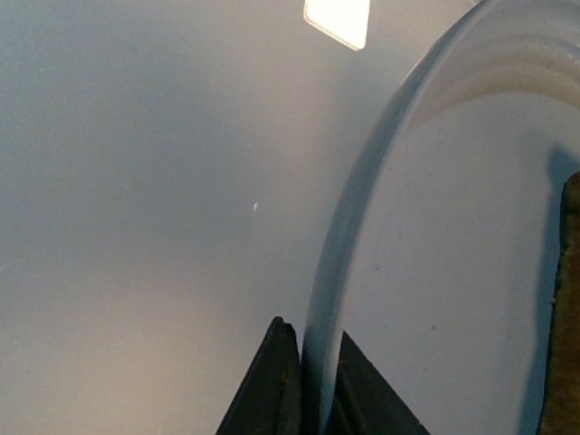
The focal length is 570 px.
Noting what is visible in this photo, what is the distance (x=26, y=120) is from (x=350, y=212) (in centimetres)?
31.2

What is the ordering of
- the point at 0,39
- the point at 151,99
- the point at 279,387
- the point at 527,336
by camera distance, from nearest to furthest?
the point at 279,387, the point at 527,336, the point at 0,39, the point at 151,99

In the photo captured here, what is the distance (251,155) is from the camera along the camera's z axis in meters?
0.444

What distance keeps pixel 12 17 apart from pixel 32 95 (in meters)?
0.053

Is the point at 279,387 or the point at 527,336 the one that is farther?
the point at 527,336

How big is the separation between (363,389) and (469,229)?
6.8 cm

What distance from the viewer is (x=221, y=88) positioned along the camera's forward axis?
442 mm

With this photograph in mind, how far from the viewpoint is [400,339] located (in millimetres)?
123

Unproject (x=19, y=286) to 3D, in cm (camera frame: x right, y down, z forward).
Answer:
(-15.8, 4.1, 32.3)

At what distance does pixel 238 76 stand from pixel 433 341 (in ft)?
1.187

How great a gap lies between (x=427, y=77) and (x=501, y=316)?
70 mm

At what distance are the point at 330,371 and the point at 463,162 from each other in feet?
0.244

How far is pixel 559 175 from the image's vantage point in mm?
161

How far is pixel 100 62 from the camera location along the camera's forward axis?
38.6 centimetres

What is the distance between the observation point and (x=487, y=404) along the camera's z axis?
135mm

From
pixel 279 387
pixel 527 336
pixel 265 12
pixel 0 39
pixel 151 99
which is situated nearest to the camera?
pixel 279 387

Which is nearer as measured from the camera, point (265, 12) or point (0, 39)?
point (0, 39)

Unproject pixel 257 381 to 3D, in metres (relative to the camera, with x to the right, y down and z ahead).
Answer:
(-0.005, 0.023, 0.081)

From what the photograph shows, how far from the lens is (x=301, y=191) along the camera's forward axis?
1.527 feet

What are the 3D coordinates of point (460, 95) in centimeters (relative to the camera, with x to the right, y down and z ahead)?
(4.0, -2.9, 13.8)

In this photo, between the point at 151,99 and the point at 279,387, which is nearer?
the point at 279,387

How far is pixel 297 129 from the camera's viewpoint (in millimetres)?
479

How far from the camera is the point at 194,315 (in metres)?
0.387
